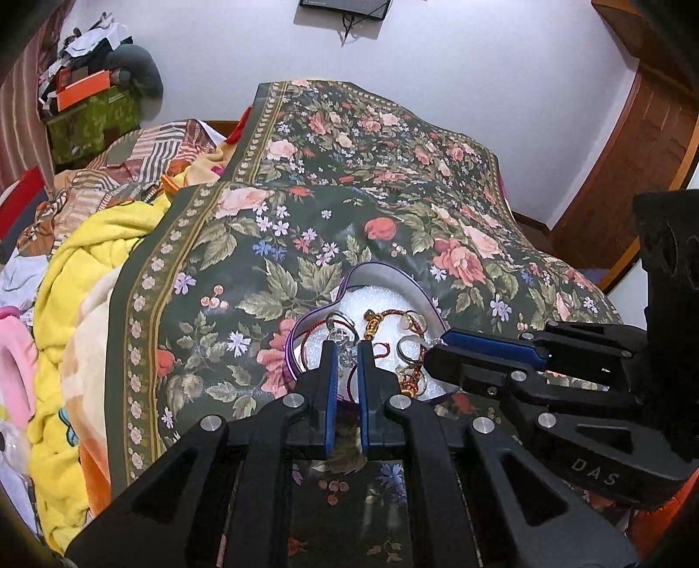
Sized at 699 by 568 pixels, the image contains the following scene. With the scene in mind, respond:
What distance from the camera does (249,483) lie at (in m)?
0.046

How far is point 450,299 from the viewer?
8.03 inches

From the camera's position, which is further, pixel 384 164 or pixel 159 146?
pixel 159 146

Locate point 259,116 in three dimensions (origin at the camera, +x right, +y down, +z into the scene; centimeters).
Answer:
(-18.2, -33.1, 44.2)

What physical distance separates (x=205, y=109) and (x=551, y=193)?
2.488 m

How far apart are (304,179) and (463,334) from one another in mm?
358

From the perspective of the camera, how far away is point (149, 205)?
27.3 centimetres

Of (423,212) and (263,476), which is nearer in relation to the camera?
(263,476)

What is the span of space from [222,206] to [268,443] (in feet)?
0.705

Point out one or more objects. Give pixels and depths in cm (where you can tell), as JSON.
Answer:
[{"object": "yellow blanket", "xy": [88, 271]}, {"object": "wooden door", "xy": [647, 144]}, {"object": "heart-shaped purple tin", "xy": [396, 272], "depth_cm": 17.8}]

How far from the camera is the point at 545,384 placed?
7.9cm

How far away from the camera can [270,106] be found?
0.449 meters

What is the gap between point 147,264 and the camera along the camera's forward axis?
162 millimetres

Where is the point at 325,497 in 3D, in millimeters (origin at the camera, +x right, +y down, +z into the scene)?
(-12, 107, 101)

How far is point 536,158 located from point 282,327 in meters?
2.050

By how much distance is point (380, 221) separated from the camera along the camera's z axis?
0.228 m

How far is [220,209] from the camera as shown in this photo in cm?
21.2

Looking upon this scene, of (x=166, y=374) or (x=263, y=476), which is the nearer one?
(x=263, y=476)
